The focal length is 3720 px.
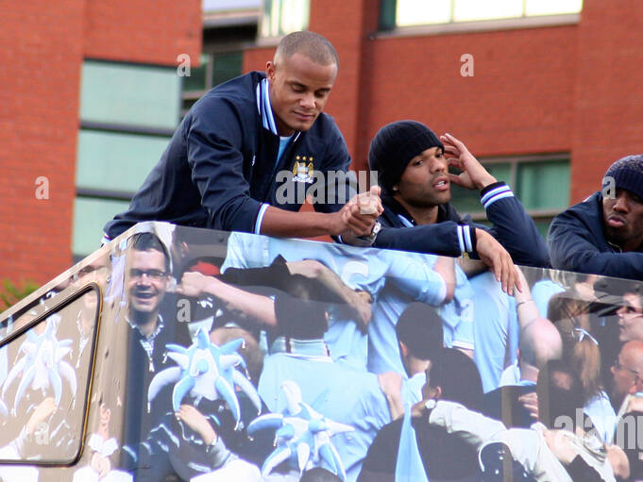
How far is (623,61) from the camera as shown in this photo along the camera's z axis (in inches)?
2047

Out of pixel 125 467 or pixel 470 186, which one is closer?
pixel 125 467

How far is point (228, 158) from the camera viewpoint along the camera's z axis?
36.3 feet

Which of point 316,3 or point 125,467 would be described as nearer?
point 125,467

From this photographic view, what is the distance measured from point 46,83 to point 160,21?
7.02 feet

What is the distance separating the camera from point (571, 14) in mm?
53613

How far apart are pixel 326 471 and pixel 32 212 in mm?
36628

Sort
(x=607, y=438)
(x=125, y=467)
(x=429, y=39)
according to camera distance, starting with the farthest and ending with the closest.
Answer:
(x=429, y=39) > (x=607, y=438) > (x=125, y=467)

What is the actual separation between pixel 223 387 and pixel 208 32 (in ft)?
193

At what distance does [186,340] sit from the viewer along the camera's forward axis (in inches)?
333

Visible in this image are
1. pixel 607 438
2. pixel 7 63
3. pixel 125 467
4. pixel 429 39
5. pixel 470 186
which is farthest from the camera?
pixel 429 39

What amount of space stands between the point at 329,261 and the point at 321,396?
0.44 metres

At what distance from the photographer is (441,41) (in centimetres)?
5574

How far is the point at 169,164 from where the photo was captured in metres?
11.6

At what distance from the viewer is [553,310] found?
32.2ft

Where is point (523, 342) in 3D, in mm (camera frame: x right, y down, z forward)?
(523, 264, 9609)

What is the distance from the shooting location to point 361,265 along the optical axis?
918 centimetres

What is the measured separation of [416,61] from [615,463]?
46.4 m

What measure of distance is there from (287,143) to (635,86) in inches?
1590

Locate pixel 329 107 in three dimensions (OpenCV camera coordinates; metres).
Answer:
(0.13, -2.04, 56.56)

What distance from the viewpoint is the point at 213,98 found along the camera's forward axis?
11281 mm

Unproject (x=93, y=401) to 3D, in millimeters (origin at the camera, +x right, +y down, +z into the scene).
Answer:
(-518, 365, 8455)

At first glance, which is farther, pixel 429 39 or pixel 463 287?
pixel 429 39
